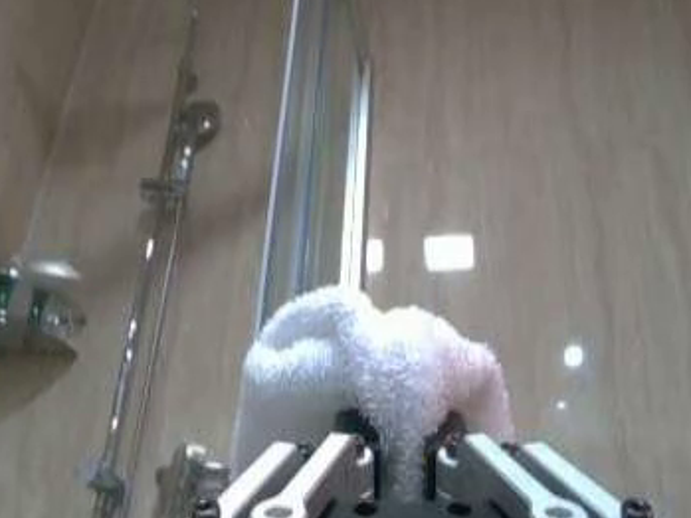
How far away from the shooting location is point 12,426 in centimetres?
148.0

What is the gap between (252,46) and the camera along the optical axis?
180.7 cm

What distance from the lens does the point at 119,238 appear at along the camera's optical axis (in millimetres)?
1632

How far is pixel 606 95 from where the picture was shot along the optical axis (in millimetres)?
1562

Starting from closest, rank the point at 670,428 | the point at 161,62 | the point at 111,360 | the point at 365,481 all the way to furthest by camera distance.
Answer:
the point at 365,481
the point at 670,428
the point at 111,360
the point at 161,62

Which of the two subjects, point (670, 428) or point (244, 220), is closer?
point (670, 428)

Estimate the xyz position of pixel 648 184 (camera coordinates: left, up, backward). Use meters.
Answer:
(-0.694, 0.130, -1.458)

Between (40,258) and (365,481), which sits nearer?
(365,481)

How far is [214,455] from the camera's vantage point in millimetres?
1386

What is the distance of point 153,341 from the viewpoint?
1.509 m

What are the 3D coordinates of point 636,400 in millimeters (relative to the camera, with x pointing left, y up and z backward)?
(-584, -211, -1293)

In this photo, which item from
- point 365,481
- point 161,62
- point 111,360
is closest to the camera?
point 365,481

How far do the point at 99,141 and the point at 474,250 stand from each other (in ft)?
3.385

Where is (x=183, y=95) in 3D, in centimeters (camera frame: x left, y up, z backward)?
(44.6, 33.9, -176.8)

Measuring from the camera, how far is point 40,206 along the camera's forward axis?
1.712 meters

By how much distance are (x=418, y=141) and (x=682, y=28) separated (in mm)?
710

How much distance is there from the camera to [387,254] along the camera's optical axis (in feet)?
4.939

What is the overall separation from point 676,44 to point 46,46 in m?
1.664

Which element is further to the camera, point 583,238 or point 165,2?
point 165,2

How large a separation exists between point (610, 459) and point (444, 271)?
0.451 m

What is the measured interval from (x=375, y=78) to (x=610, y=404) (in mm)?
841

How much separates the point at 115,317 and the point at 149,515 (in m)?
0.377

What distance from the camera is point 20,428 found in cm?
147.4
